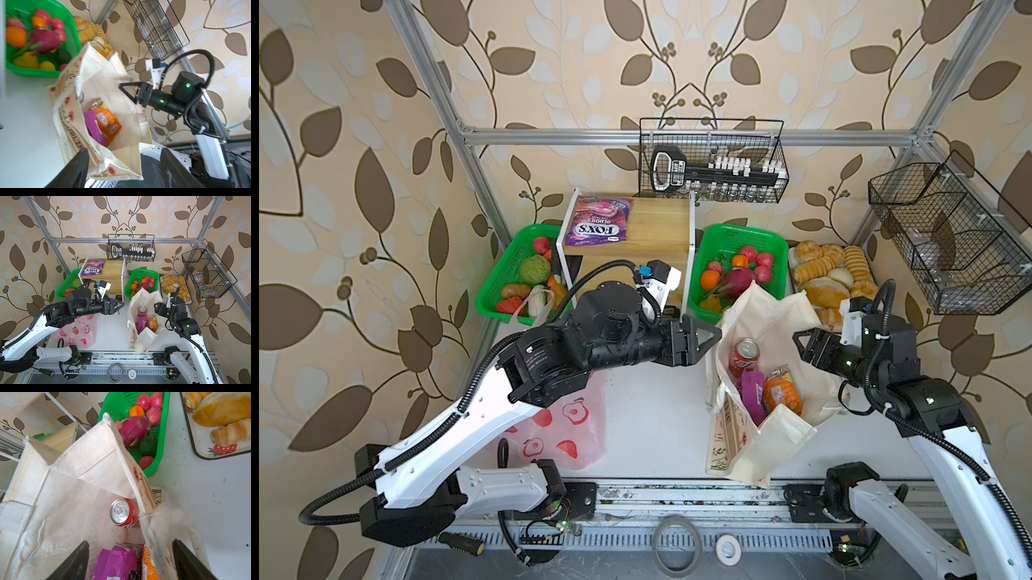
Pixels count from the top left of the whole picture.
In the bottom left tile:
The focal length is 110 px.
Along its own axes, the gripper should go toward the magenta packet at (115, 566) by 0.025 m left and 0.125 m down.
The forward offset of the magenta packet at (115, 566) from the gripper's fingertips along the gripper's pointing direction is 0.054 m.
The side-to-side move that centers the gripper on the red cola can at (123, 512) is 0.014 m left.
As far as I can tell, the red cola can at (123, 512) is 0.252 m from the camera.
